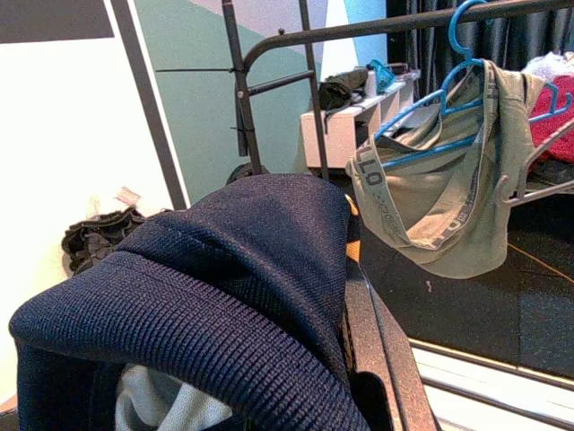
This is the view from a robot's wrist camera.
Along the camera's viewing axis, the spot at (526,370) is 91.3 centimetres out.
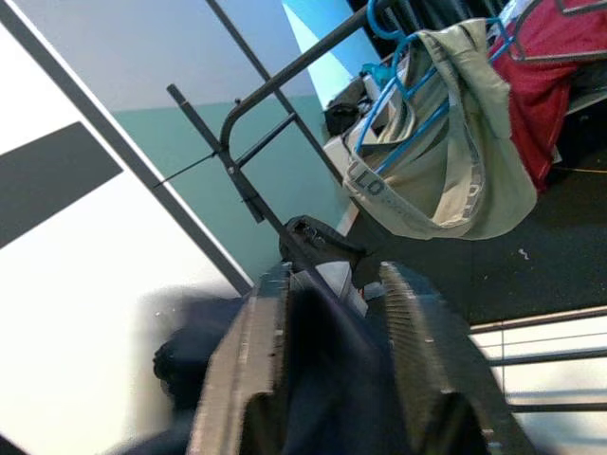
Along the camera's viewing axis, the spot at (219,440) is 6.2 centimetres out.
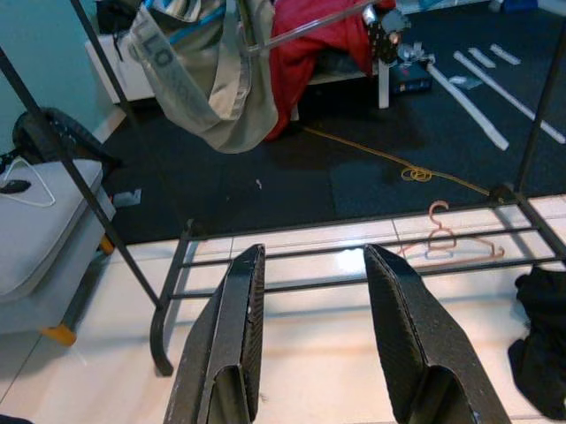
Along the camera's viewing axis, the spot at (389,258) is 9.7 centimetres out.
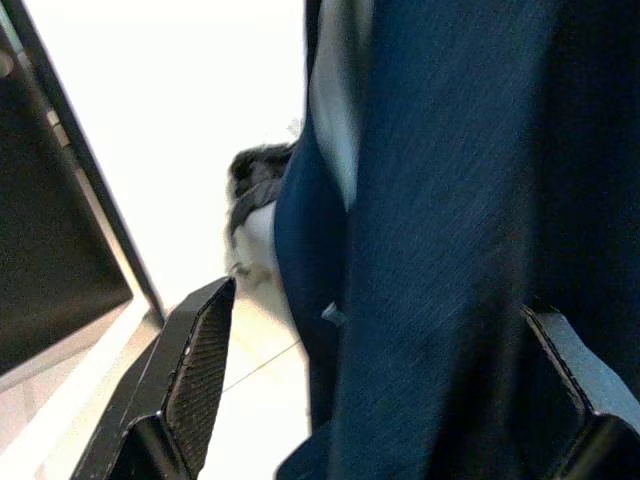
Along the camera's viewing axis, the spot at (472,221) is 7.6 centimetres out.
